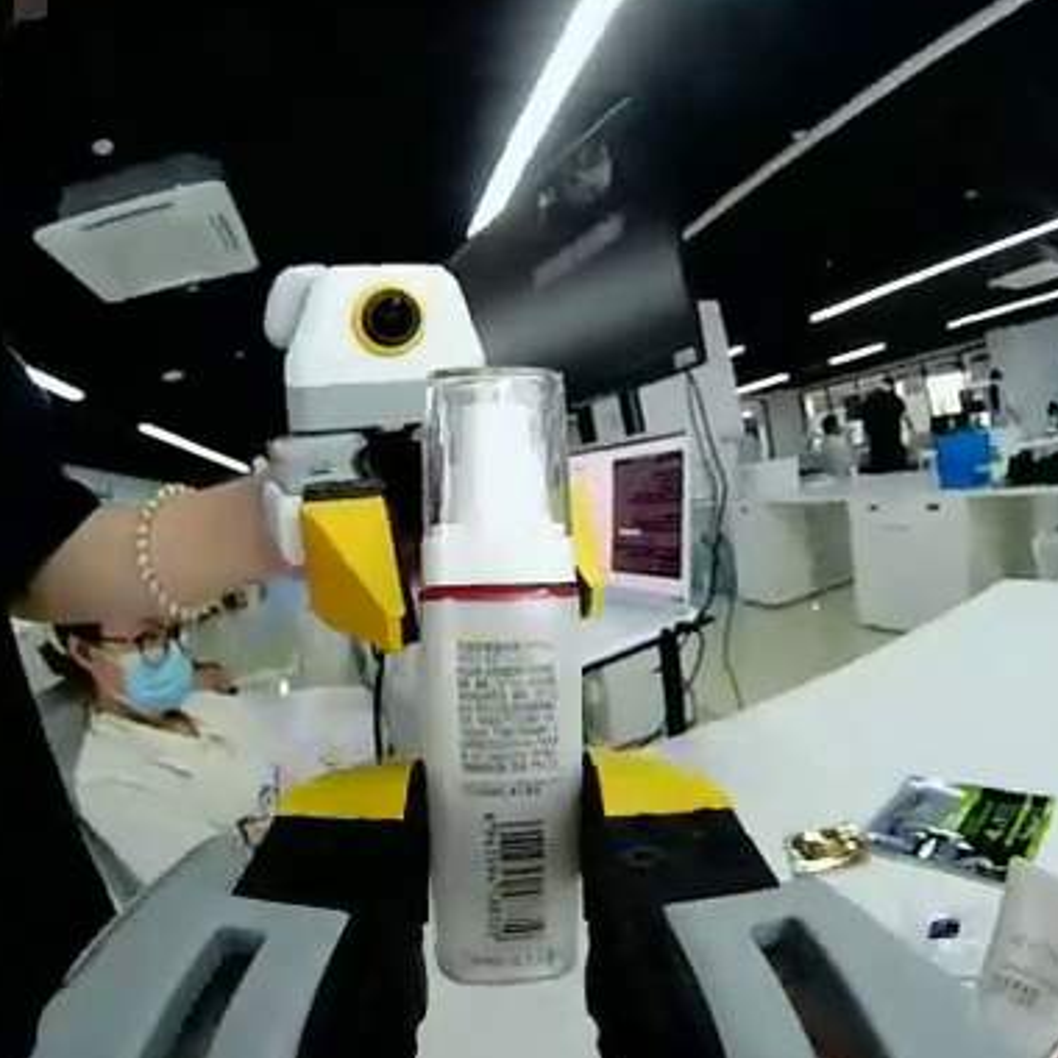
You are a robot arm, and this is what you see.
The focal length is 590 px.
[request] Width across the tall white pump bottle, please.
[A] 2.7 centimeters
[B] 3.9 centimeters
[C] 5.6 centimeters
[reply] [A] 2.7 centimeters
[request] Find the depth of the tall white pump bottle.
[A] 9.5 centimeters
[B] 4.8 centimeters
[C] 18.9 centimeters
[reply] [A] 9.5 centimeters
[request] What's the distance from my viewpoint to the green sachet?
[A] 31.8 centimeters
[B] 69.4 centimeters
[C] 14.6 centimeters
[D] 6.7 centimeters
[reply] [A] 31.8 centimeters
